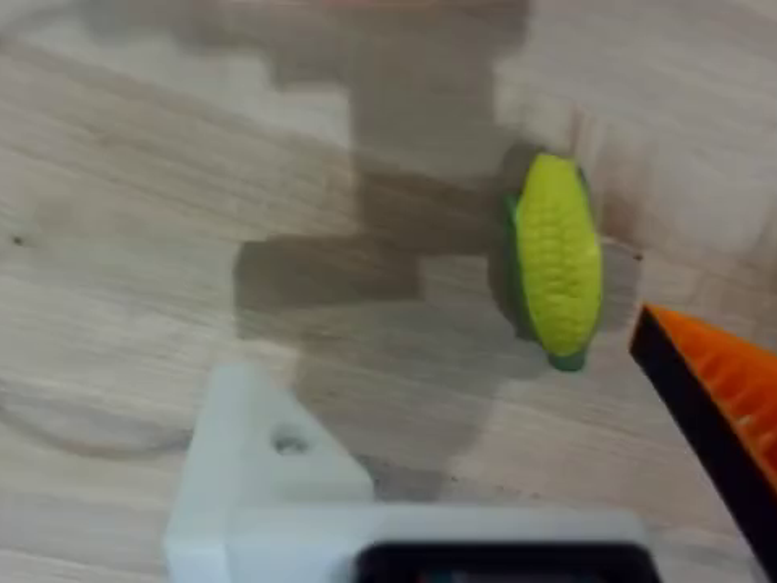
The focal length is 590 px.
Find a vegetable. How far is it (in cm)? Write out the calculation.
Location: (556, 258)
Edge pixels: (549, 153), (567, 370)
Size in pixels = √((567 − 549)² + (370 − 153)²) = 218 px
Actual size ≈ 9.3 cm
Depth = focal length × actual size / size in pixels = 590 × 9.3 / 218 = 25.2 cm
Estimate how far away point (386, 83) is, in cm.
23.5
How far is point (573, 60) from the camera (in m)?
0.24
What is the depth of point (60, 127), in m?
0.23
